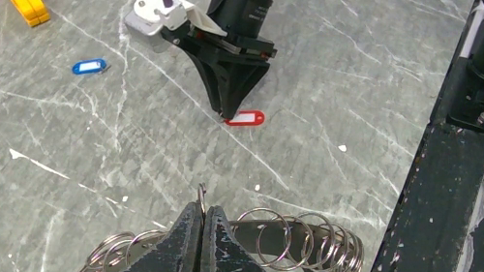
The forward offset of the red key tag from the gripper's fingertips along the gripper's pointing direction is 278 mm.
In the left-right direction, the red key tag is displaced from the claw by 34 mm to the right.
